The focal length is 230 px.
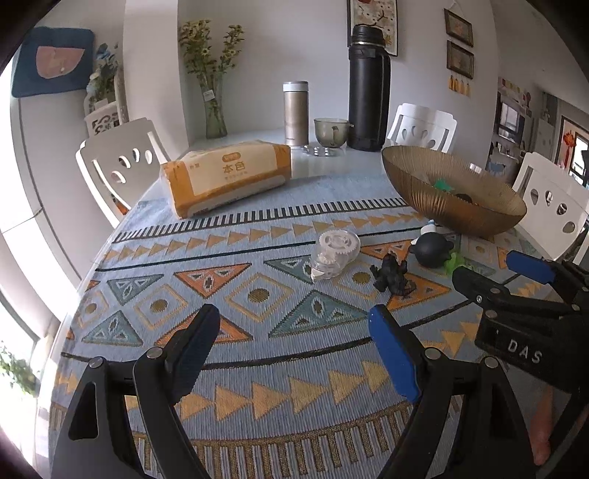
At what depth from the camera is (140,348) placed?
14.5 centimetres

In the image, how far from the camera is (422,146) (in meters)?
0.701

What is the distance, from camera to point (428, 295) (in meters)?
0.185

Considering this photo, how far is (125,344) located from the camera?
0.476ft

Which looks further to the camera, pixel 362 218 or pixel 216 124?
pixel 216 124

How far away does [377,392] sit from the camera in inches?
4.81

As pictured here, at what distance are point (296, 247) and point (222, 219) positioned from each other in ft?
0.382

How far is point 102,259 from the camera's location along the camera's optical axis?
228 millimetres

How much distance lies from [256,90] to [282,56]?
0.192m

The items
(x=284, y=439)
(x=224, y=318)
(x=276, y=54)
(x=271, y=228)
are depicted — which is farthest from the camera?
(x=276, y=54)

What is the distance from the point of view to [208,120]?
2.527ft

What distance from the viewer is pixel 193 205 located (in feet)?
0.926

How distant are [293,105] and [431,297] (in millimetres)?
544

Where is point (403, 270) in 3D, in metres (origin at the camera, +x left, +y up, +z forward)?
(-0.101, -0.022, 0.188)

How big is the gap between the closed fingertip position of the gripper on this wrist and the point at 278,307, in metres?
0.058

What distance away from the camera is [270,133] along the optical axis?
31.28 inches

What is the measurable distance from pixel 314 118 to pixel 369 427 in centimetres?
103.7

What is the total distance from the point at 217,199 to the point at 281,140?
0.471m

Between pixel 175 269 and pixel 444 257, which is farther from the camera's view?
pixel 175 269

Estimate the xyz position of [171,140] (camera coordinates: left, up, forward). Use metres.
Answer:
(0.449, 0.395, 0.691)

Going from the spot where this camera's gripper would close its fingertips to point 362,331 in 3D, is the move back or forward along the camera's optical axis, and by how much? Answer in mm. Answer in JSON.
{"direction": "forward", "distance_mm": 33}

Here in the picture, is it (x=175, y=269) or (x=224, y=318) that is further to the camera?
(x=175, y=269)

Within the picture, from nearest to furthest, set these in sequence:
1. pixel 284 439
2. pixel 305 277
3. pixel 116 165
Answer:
pixel 284 439 < pixel 305 277 < pixel 116 165

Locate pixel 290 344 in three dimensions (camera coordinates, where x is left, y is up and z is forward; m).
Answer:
(0.001, -0.073, 0.157)

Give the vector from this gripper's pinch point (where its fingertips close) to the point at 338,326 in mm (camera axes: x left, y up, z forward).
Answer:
(-37, -28, 37)

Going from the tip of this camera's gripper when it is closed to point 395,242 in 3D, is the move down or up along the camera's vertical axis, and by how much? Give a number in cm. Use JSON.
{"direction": "up", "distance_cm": 3.9}

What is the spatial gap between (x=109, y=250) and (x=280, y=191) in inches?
11.08
